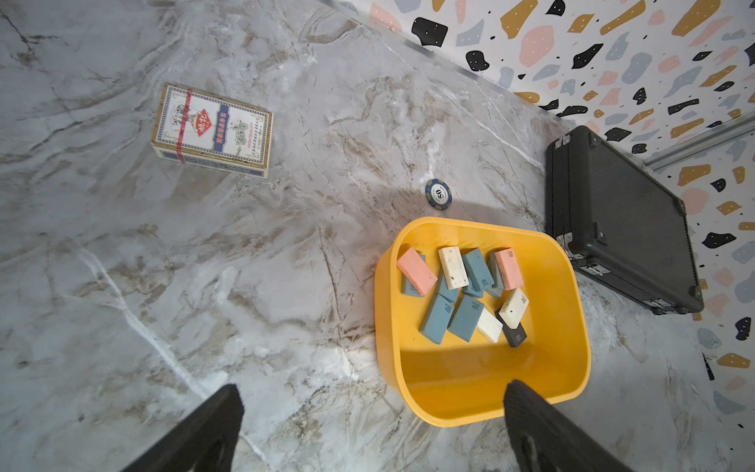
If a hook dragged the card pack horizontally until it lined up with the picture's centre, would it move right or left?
right

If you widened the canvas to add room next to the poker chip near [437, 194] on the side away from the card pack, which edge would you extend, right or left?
right

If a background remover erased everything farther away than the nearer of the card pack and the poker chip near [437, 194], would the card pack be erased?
no

